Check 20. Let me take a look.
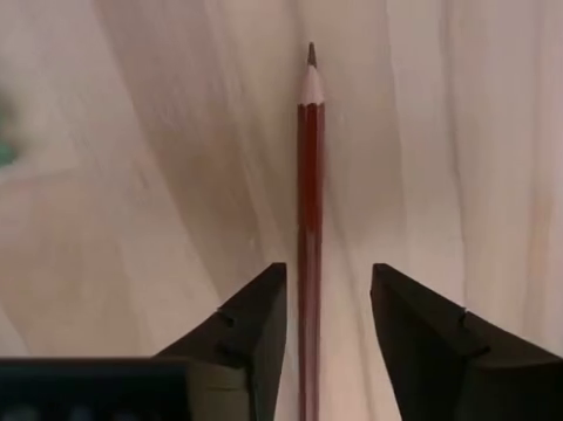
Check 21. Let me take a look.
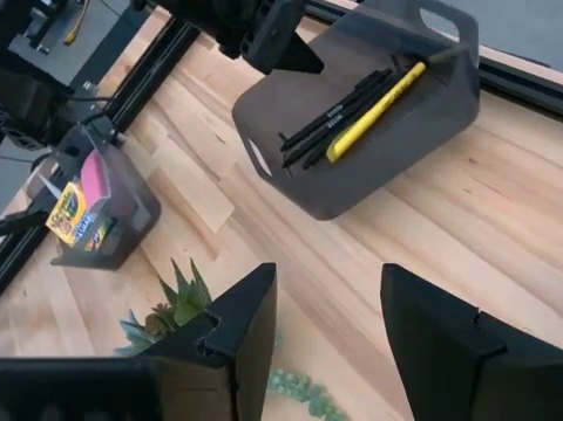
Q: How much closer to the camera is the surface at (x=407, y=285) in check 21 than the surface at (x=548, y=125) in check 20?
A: 2.2 cm
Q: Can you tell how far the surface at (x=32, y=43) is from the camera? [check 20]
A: 10.3 cm
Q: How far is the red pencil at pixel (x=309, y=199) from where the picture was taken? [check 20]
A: 11.5 cm
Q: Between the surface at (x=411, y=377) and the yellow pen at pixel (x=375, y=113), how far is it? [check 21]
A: 28.7 cm
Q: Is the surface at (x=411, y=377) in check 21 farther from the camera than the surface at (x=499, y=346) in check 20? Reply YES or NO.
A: YES
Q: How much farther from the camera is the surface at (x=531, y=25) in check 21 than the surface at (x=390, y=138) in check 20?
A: 109.4 cm
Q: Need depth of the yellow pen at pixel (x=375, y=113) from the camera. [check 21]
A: 33.8 cm
